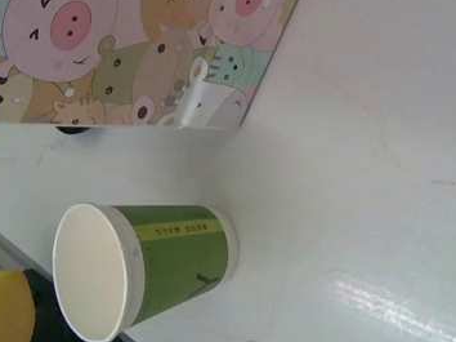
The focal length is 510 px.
If the lidless green cup were pushed a little toward the right edge of the frame, would it get farther from the centre?
1) yes
2) no

2

The lidless green cup should sit in the middle of the final image. Trimming is not allowed, only adding canvas: which side, right or left?
1) right
2) left

2

